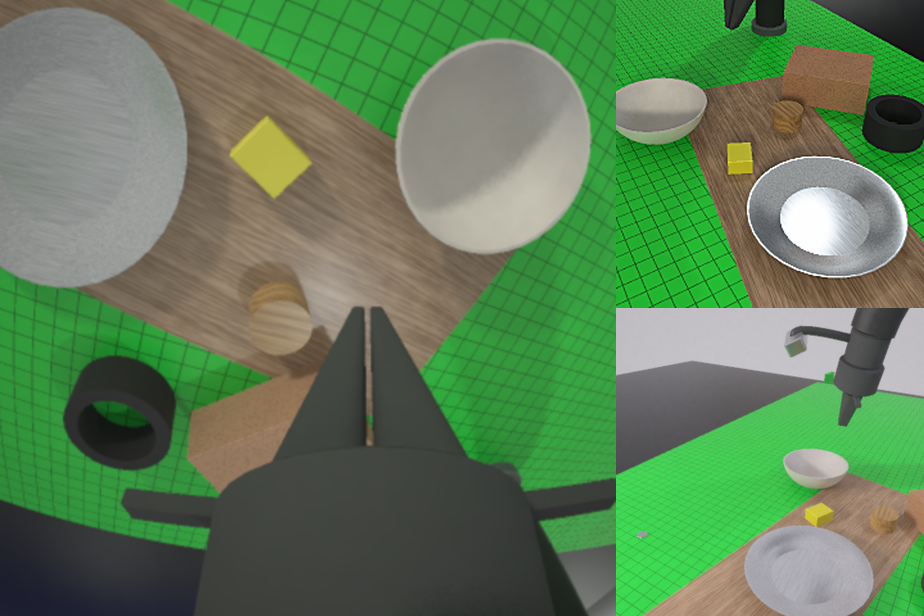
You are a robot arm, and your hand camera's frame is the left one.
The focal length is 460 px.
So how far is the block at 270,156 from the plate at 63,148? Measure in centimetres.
About 16.3 cm

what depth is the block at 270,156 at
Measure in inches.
About 12.1 in

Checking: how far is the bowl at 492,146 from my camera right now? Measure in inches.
About 13.3 in

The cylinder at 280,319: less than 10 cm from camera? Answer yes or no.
No

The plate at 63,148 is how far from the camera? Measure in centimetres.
About 30.3 cm

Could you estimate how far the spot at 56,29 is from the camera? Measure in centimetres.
About 24.8 cm

